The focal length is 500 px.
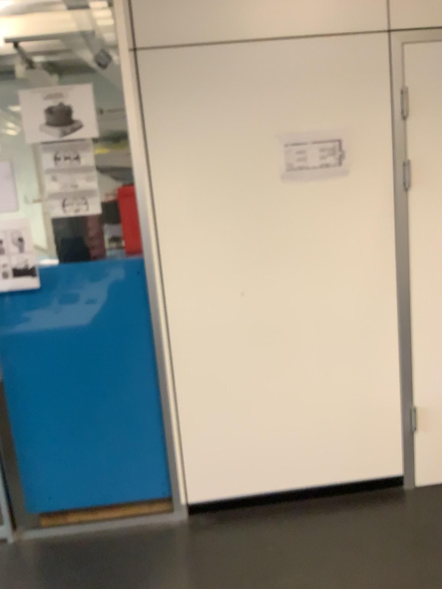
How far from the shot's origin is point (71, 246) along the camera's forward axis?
86.9 inches

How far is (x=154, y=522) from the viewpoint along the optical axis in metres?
2.37

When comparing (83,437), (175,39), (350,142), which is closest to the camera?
(175,39)

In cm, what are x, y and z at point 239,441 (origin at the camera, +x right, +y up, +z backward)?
(8, -70, -235)

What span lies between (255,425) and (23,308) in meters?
1.18

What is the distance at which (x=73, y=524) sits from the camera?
7.78 feet

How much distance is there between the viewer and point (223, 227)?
2.18 metres

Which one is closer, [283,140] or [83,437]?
[283,140]

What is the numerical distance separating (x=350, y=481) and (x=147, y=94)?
2.00 meters

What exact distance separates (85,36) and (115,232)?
2.10m

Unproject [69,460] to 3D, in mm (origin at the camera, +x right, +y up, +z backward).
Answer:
(-713, -781, -2332)

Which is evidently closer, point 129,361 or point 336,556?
point 336,556

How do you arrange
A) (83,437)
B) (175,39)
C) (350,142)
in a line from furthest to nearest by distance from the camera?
(83,437), (350,142), (175,39)

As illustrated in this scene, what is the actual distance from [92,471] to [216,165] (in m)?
1.52

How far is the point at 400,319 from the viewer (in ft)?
7.56

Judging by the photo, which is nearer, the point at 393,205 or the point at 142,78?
the point at 142,78

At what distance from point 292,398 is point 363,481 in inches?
22.5

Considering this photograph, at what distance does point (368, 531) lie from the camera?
7.09ft

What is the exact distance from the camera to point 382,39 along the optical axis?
209cm

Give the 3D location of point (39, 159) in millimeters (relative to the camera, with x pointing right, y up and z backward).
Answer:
(-760, 558, -2080)

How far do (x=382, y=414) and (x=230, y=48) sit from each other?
69.7 inches

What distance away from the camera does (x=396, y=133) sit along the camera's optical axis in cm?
216

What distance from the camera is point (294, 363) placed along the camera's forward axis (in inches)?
90.8
